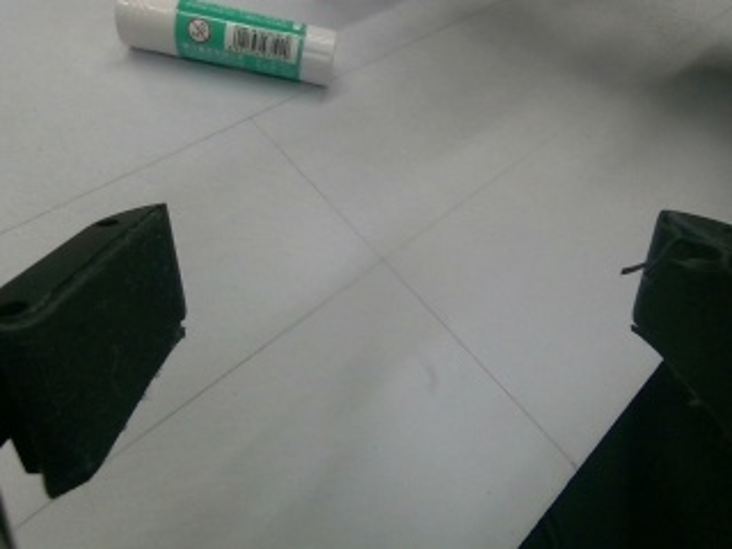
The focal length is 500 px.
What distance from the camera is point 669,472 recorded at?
18.7 centimetres

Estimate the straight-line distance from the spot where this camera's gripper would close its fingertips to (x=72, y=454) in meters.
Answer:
0.07

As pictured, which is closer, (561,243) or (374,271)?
(374,271)

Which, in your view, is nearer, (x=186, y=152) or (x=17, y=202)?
(x=17, y=202)

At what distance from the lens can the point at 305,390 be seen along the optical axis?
176 mm

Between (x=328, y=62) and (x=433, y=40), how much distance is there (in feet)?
0.27

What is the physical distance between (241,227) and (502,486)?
13.8 centimetres

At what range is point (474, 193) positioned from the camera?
0.761 feet

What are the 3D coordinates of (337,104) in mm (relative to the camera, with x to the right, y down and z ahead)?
(-14, -83, 243)

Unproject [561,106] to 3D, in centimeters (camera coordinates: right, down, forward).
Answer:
(10.9, -9.4, 27.3)

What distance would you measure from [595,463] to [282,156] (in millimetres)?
178

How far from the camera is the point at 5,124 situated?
8.04 inches

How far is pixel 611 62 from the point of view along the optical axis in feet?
0.99

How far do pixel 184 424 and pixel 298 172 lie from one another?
4.46 inches

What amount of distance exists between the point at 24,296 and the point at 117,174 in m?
0.16

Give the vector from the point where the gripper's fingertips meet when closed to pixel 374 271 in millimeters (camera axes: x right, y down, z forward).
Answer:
(-3, 3, 96)

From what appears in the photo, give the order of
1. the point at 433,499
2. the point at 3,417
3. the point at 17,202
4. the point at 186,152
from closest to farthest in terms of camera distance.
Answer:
the point at 3,417, the point at 433,499, the point at 17,202, the point at 186,152

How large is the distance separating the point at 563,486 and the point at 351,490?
0.255 ft

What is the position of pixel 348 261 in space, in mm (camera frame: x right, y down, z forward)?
(-7, -5, 203)

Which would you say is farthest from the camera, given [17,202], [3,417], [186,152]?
[186,152]

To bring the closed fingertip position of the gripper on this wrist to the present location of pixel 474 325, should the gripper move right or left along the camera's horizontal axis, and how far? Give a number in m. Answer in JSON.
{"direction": "right", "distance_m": 0.037}

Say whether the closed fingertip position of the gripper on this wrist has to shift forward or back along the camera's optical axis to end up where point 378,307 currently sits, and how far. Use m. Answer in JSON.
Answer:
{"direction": "forward", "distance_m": 0.089}

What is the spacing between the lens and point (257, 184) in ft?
0.70

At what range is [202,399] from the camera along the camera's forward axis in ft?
0.55

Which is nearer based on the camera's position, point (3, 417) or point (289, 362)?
point (3, 417)

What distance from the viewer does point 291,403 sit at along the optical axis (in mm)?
173

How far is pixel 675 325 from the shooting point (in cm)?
8.1
